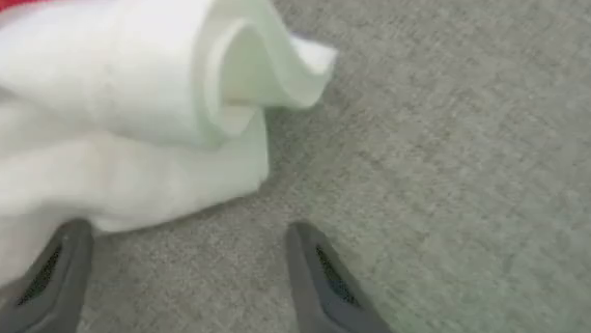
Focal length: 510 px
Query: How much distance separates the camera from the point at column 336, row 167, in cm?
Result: 11.3 cm
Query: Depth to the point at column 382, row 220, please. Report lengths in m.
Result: 0.111 m
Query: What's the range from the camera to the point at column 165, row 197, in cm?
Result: 9.7 cm
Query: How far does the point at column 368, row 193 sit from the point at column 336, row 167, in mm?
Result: 8 mm
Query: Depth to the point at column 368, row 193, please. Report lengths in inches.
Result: 4.4 in
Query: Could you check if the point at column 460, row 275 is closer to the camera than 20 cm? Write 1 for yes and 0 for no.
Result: 1
